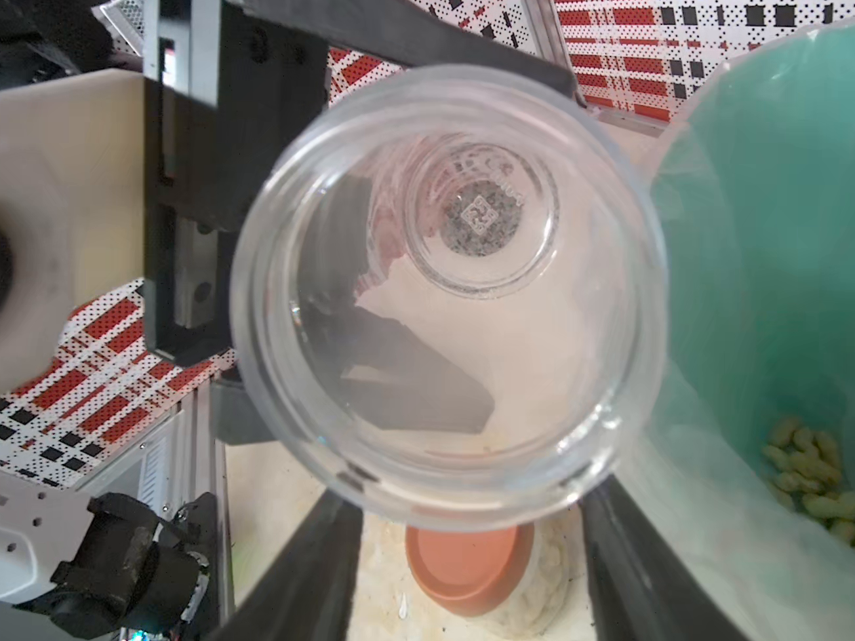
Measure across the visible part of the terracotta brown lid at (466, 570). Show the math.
Actual size ≈ 6.9 cm
Endpoints: (412, 572), (526, 569)
Size in the image = √((526 − 412)² + (572 − 569)²) = 114 px
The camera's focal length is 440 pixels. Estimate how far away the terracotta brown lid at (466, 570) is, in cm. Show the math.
Depth = focal length × actual size / size in the image = 440 × 6.9 / 114 = 26.6 cm
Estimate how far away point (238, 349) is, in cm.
8.2
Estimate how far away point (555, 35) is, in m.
0.728
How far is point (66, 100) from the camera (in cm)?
9.2
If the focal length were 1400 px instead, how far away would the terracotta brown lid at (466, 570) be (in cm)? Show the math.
Depth = focal length × actual size / size in the image = 1400 × 6.9 / 114 = 84.7 cm
